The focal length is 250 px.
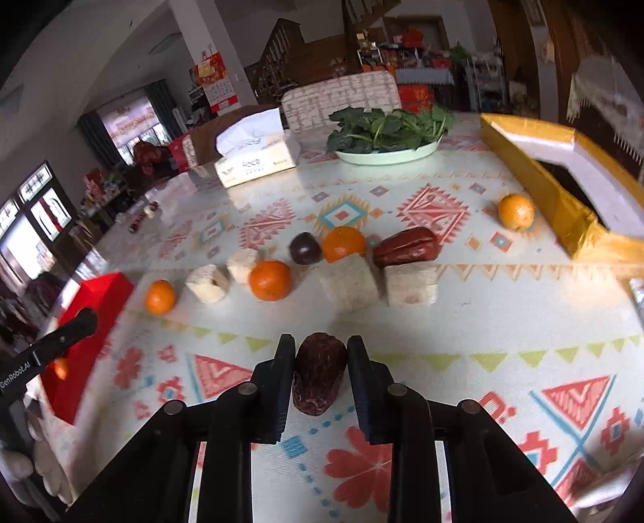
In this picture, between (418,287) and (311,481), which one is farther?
(418,287)

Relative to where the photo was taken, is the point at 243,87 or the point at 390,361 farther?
the point at 243,87

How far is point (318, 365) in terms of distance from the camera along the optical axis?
0.351 ft

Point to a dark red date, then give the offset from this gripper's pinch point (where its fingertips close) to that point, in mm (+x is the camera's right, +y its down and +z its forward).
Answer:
(319,371), offset (0, 6, -23)

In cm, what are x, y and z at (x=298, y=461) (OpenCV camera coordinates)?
(-1.1, 10.0, 10.7)

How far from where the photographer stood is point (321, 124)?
0.754 m

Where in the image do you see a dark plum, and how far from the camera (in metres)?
[305, 248], 0.196 metres

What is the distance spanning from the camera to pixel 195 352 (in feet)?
0.593

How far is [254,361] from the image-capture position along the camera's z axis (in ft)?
0.527

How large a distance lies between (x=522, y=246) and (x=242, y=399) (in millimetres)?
220

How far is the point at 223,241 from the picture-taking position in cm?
28.7

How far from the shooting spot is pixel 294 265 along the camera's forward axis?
0.215m

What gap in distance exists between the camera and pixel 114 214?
9.974ft

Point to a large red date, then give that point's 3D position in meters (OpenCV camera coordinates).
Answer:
(405, 246), at (0.058, -0.020, 0.156)

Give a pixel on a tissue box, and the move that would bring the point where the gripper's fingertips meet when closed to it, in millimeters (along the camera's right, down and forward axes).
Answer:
(257, 160), offset (-102, -233, 244)

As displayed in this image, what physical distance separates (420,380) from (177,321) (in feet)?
0.711

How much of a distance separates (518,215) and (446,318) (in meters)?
0.110

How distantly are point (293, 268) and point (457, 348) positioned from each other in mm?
145

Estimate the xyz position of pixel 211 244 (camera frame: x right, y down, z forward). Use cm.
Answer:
(-13.6, -4.3, 29.3)

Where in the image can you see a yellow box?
[564, 200]

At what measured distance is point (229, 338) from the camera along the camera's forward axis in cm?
18.1

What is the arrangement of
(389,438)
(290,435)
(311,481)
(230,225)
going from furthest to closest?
(230,225) > (290,435) > (311,481) > (389,438)
